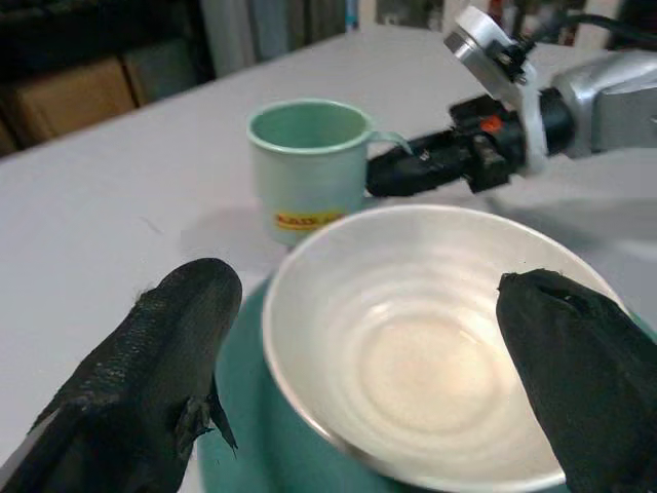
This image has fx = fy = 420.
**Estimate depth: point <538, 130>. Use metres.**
Somewhere near 0.261 m.

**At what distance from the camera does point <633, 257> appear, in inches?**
11.3 in or so.

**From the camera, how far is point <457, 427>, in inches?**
I'd estimate 7.4 in.

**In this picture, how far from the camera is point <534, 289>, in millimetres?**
The depth is 86 mm.

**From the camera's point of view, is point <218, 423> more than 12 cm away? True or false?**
false

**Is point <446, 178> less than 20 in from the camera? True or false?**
true

